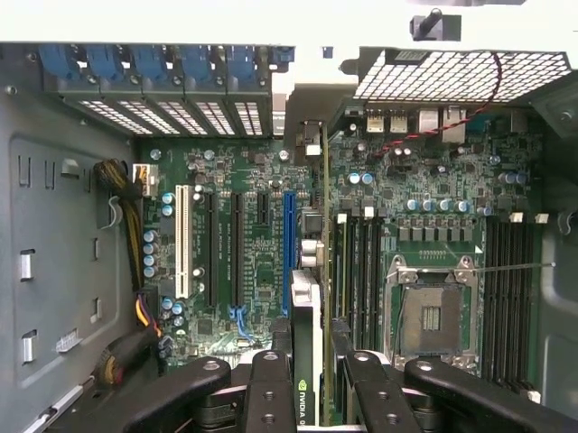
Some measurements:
Operator: Locate the processor socket with one point.
Robot: [433, 316]
